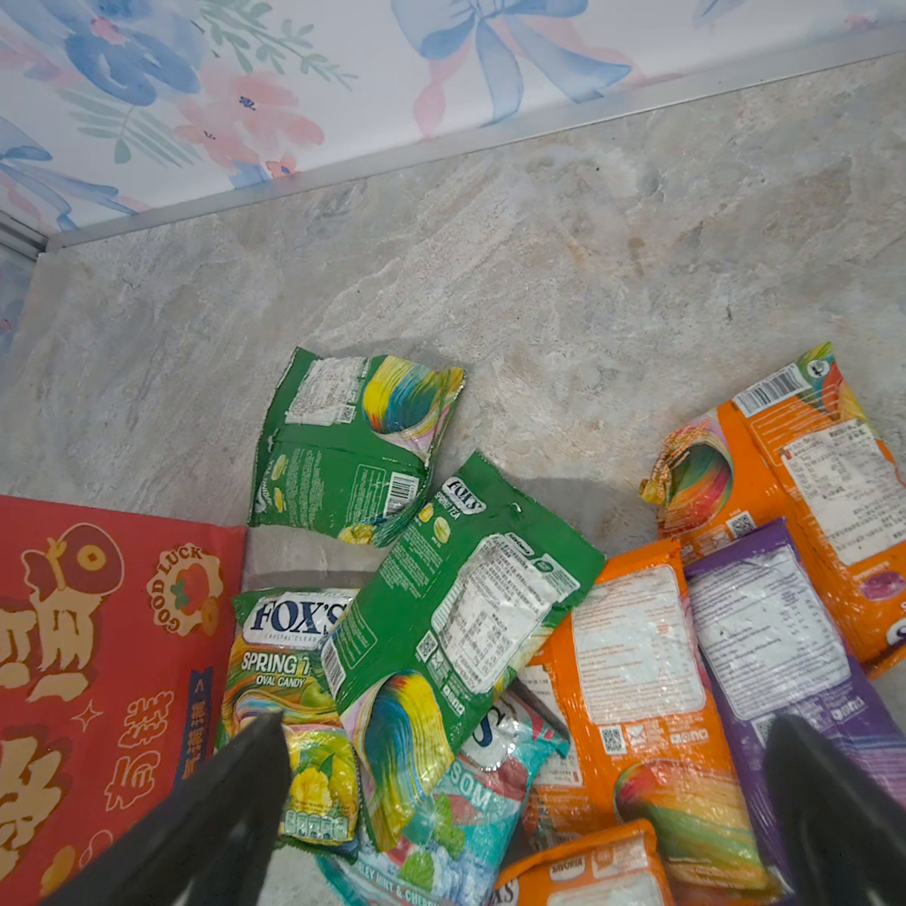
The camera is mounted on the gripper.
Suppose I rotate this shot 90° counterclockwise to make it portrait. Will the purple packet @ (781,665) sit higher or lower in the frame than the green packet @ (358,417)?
higher
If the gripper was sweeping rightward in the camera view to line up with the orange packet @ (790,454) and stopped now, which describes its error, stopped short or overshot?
stopped short
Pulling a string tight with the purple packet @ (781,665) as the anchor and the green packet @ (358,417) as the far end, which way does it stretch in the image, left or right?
left
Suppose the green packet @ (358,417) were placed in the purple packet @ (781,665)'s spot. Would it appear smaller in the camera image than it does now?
no
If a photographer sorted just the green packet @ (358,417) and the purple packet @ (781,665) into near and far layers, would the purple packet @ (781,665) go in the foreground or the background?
the foreground
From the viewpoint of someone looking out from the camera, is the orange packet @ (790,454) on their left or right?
right
